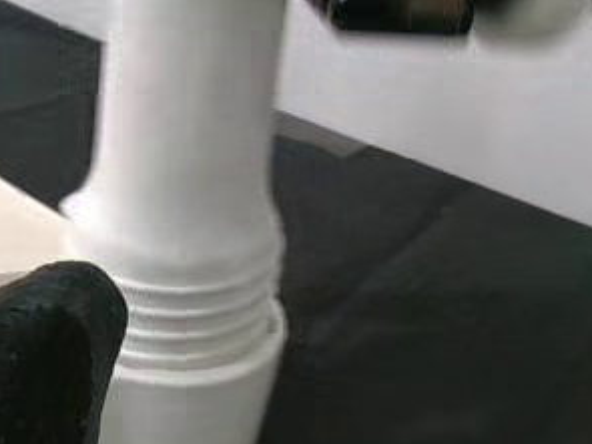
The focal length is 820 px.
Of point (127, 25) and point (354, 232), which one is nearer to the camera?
point (127, 25)

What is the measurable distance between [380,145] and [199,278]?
285 mm

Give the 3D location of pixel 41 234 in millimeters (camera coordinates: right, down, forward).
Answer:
(-71, 3, 233)

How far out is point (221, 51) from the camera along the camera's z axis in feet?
0.53

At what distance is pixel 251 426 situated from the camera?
8.63 inches

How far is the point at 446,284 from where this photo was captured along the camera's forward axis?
0.34 m

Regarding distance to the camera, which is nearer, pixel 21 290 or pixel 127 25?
pixel 21 290

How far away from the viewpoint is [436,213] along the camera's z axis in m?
0.40

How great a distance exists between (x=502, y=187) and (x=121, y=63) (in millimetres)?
295

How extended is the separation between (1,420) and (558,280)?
32.4 cm

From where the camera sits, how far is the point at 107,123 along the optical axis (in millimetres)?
180

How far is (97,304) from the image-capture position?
3.74 inches

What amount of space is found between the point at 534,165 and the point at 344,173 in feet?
0.32

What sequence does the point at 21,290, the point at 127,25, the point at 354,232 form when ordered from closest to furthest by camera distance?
the point at 21,290 < the point at 127,25 < the point at 354,232

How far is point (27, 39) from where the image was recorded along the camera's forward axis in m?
0.55

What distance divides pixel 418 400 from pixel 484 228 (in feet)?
0.49

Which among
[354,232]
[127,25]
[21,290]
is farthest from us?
[354,232]

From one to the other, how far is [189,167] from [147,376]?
51 mm

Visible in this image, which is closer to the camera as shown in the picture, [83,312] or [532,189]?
[83,312]

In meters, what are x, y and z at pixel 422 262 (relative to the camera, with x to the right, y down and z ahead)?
(0.056, 0.018, 0.358)

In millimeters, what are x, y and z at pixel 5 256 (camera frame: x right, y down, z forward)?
(-86, 10, 248)

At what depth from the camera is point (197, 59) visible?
0.16 m

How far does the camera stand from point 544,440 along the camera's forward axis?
26.8 centimetres
